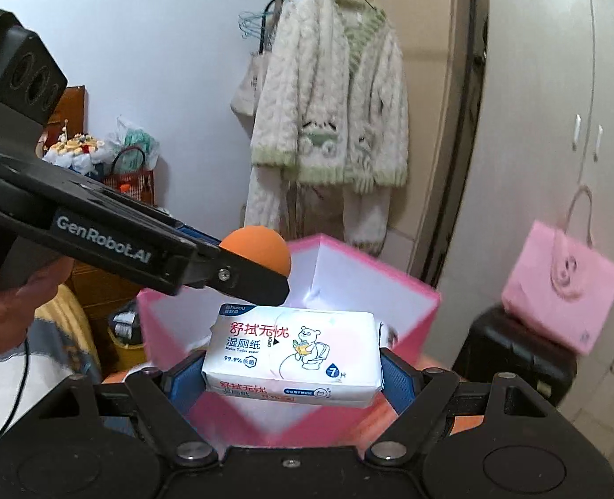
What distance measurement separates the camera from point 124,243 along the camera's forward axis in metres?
0.098

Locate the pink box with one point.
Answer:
(406, 323)

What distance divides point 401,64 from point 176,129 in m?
0.921

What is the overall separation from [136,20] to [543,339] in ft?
5.728

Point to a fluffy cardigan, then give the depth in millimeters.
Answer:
(331, 119), 914 millimeters

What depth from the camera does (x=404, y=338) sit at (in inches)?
11.86

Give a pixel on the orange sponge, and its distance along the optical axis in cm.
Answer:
[258, 246], 17.1 cm

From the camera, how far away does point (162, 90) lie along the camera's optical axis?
1.149 m

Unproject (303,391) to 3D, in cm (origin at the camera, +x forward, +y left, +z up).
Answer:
(11.5, 0.1, -5.3)

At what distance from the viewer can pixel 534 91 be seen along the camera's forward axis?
0.697 meters

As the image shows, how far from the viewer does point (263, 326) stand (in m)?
0.133

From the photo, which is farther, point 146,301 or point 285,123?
point 285,123

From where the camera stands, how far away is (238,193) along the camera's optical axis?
61.41 inches

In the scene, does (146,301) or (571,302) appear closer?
(146,301)

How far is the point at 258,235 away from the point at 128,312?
0.984 metres

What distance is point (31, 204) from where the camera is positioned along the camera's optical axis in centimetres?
7.6

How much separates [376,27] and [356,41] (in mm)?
108

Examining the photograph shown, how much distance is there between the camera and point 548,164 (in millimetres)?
725

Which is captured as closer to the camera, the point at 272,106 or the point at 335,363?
the point at 335,363

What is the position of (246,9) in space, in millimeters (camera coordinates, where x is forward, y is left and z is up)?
(1172, 250, 1081)
